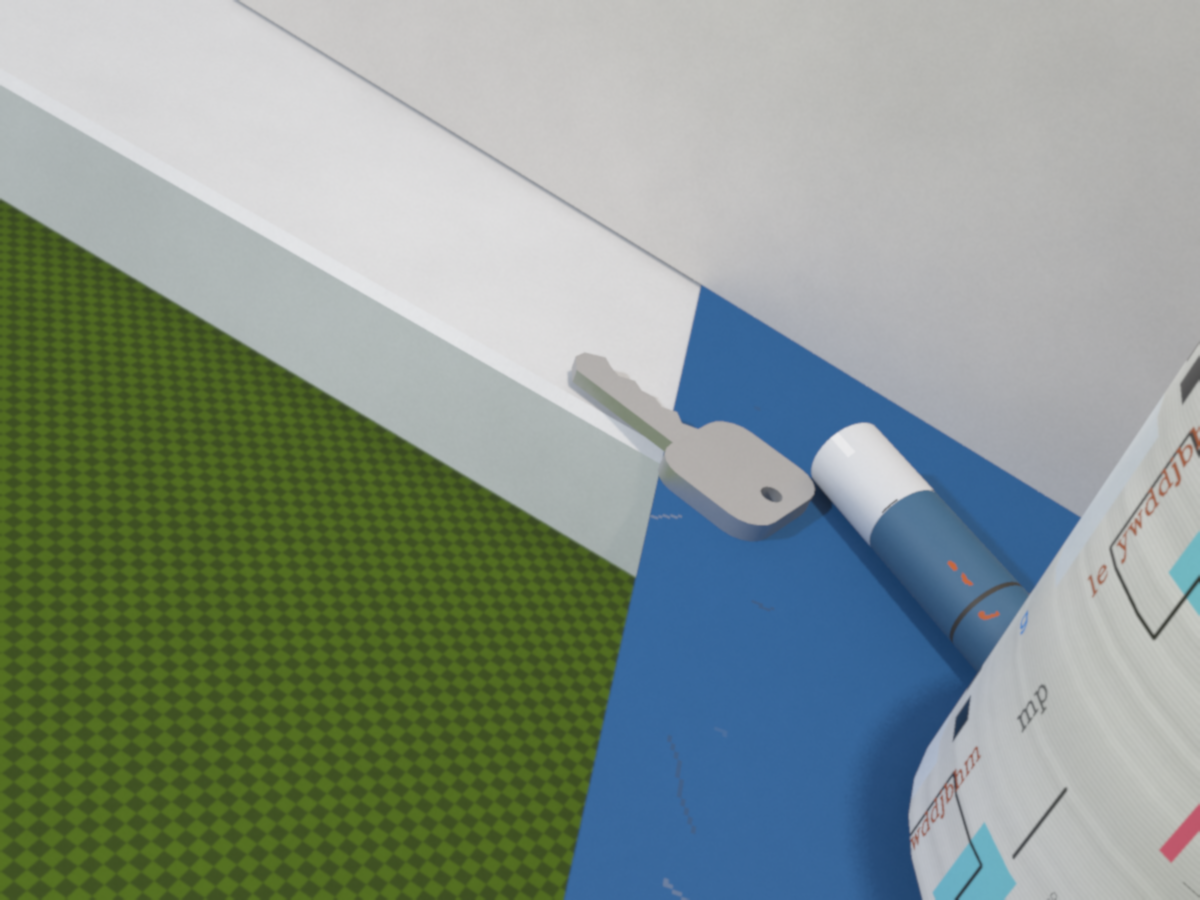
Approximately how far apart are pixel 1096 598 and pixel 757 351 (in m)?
0.136

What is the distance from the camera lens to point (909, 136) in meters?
0.268

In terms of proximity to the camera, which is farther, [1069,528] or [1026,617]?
[1069,528]

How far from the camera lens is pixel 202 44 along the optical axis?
32.2 centimetres

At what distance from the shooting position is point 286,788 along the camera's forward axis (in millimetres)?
1007

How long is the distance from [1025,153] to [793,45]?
0.159ft

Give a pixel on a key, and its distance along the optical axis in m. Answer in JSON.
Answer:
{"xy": [706, 458], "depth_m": 0.248}

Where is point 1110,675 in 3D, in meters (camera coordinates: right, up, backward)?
(0.055, -0.024, -0.155)

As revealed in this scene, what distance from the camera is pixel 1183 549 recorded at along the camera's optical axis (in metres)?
0.147

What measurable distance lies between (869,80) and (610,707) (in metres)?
0.133

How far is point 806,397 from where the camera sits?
281mm

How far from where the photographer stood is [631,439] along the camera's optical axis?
0.256m

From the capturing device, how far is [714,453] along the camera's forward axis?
0.250 m

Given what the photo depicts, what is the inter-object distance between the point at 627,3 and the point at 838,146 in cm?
5.2

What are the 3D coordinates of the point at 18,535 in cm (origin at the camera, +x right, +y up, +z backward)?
(-44.8, -6.6, -111.3)

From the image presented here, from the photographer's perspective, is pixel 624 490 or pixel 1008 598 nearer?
pixel 1008 598

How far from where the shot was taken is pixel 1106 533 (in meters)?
0.162

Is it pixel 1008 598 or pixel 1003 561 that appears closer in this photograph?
pixel 1008 598
